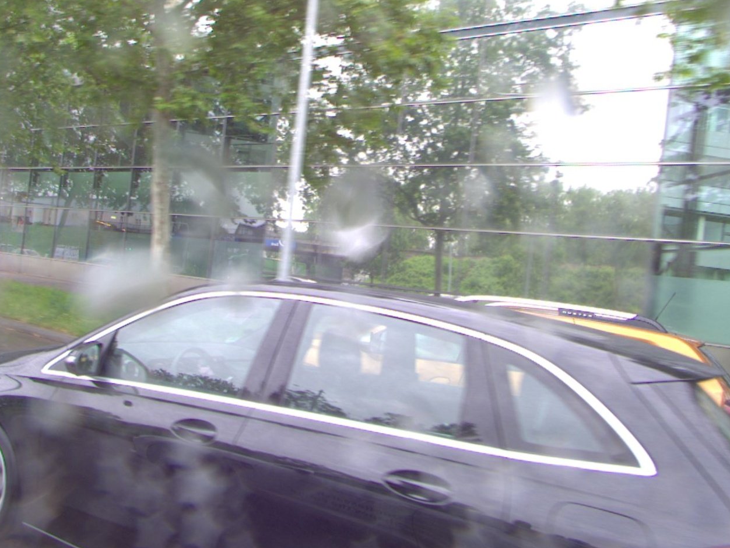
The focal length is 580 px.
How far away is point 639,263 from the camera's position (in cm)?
1630

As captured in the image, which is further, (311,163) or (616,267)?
(616,267)

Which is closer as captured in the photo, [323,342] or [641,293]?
[323,342]

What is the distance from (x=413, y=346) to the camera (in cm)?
215

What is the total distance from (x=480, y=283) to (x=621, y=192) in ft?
14.7

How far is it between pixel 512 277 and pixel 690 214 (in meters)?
4.67

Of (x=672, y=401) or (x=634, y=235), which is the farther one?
(x=634, y=235)

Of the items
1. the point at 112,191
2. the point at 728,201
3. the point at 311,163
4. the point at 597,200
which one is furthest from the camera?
the point at 112,191

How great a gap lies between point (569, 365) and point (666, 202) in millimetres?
16019

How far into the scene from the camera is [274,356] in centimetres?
391

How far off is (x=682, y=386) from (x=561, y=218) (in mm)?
16211

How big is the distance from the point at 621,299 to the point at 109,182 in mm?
30515

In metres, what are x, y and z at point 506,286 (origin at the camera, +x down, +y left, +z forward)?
(0.37, -4.18, 17.76)

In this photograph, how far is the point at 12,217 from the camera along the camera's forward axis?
46341 millimetres

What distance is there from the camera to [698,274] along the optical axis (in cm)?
1577

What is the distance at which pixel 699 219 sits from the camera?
15.8m

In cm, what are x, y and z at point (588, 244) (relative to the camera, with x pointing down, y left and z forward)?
(-77, -616, 1689)

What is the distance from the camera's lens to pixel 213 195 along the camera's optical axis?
28206 millimetres

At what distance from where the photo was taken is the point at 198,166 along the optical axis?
2873cm

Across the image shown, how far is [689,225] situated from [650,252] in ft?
3.56

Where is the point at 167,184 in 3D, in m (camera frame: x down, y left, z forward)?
(-1.84, 4.23, 11.94)

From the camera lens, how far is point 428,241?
1888 centimetres

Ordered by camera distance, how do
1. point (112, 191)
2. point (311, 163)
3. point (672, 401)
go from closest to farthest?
point (672, 401)
point (311, 163)
point (112, 191)
